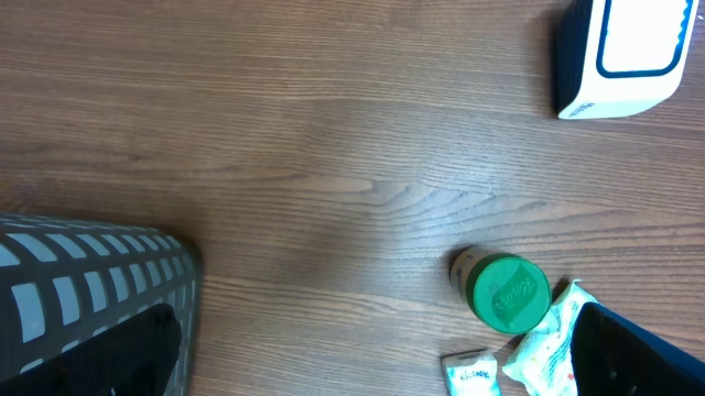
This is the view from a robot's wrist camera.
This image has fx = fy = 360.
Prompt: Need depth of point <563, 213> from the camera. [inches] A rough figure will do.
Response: 15 in

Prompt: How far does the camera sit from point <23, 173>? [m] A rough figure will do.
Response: 0.40 m

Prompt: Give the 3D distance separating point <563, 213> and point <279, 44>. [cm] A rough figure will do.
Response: 36 cm

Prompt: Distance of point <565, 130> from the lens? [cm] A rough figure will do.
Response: 38 cm

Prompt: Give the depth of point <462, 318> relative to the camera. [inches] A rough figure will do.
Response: 15 in

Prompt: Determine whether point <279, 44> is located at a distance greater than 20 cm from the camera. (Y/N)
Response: Y

